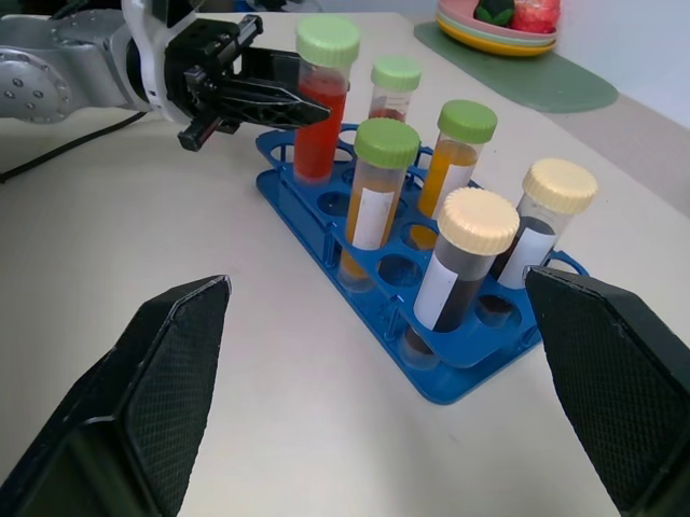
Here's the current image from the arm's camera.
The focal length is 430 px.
Prompt: What's the depth of the spot at pixel (607,487) in this frame?
Response: I'd estimate 7.2 centimeters.

Prompt: If you measured from the camera, would the spot at pixel (496,84) or the spot at pixel (122,374) be closer?
Response: I'd say the spot at pixel (122,374).

Prompt: From the camera, how far is the spot at pixel (466,311)?
Response: Somewhere near 22.1 centimeters.

Prompt: How far off is the spot at pixel (478,488) from whoever took this picture?
Response: 21.4 centimeters.

Prompt: Could you check if the spot at pixel (298,212) is closer to the camera than 70 centimeters?
Response: yep

Prompt: How far away from the viewer does the spot at pixel (621,413) sit?
Response: Its depth is about 6.8 centimeters.

Prompt: What is the direct line distance between the spot at pixel (607,487) and the spot at pixel (298,212)?
Response: Roughly 26.4 centimeters.

